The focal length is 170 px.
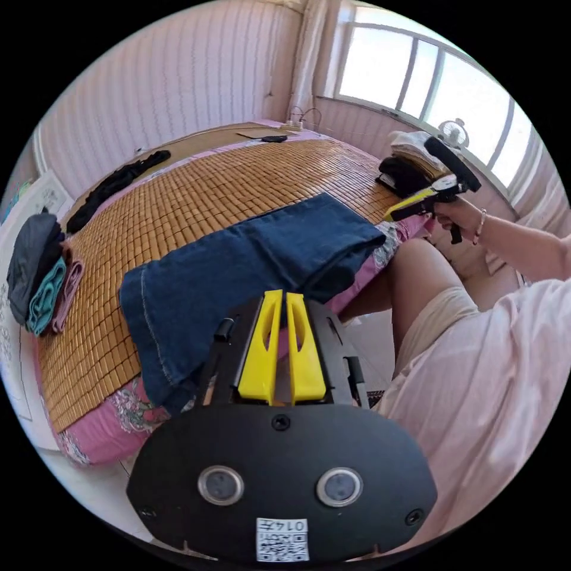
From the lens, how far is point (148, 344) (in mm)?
234

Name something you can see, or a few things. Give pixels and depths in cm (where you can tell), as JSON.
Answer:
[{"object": "window", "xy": [428, 90]}, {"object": "small fan", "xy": [454, 131]}, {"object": "bamboo mat", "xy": [196, 196], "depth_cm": 52.4}, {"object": "blue jeans", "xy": [250, 262], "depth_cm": 37.1}]

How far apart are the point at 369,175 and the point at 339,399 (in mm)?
1056

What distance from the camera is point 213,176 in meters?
0.600

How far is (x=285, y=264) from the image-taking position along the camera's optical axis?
1.218 ft

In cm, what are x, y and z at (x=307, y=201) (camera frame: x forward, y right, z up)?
(50.3, 6.7, 29.6)

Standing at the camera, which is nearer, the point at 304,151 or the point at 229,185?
the point at 229,185

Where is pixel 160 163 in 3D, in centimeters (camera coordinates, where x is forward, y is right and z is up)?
(74.2, -87.1, 87.8)

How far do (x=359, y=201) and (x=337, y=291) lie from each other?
449mm

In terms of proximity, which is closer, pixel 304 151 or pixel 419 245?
pixel 419 245

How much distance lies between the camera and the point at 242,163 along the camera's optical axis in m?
0.675

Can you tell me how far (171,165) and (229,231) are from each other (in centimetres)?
89.3

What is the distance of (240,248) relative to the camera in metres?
0.386

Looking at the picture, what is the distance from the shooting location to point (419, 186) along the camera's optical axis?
1.709 ft

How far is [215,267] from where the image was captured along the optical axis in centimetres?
35.0

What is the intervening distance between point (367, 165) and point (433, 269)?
0.904 meters

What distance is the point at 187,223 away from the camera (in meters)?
0.448

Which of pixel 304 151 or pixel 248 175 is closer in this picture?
pixel 248 175
